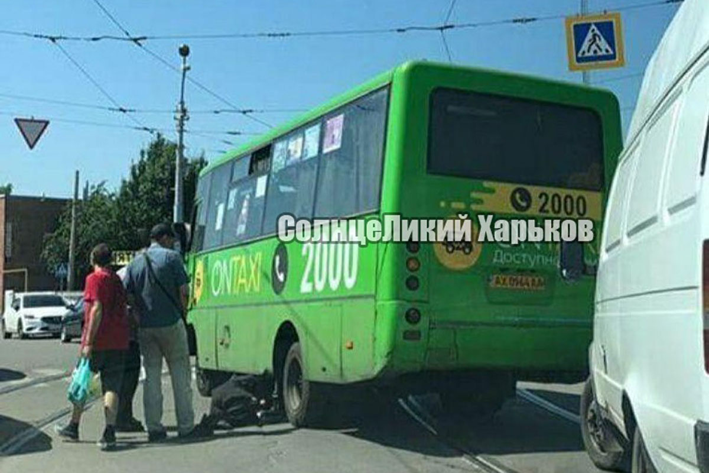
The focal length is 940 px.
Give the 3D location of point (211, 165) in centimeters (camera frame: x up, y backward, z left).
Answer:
(102, -1357, 205)

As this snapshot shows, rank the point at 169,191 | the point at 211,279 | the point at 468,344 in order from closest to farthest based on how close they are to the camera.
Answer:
the point at 468,344, the point at 211,279, the point at 169,191

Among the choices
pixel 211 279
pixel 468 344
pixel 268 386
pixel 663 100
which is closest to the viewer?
pixel 663 100

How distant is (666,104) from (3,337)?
3474 centimetres

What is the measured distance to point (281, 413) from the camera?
34.0 ft

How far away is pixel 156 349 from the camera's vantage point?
918cm

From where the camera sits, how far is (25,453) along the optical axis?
8273 mm

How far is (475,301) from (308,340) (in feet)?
6.18

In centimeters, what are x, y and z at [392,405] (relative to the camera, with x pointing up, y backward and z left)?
(-202, -1129, -46)

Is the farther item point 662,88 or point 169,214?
point 169,214

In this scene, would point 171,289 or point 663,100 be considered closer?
point 663,100

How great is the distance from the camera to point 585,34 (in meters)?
14.7

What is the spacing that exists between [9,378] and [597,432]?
1206cm

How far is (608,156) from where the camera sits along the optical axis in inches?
342

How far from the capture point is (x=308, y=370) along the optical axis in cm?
899

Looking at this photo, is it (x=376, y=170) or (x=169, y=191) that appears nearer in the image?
(x=376, y=170)

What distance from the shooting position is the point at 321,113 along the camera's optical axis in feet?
31.0

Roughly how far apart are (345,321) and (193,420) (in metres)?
2.04

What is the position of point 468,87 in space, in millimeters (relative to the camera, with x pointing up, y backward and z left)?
(1306, -8289, -999)

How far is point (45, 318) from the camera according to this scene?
33344mm

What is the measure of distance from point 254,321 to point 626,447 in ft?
18.1

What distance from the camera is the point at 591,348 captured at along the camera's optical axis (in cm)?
661

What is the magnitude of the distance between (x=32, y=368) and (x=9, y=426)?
935 centimetres
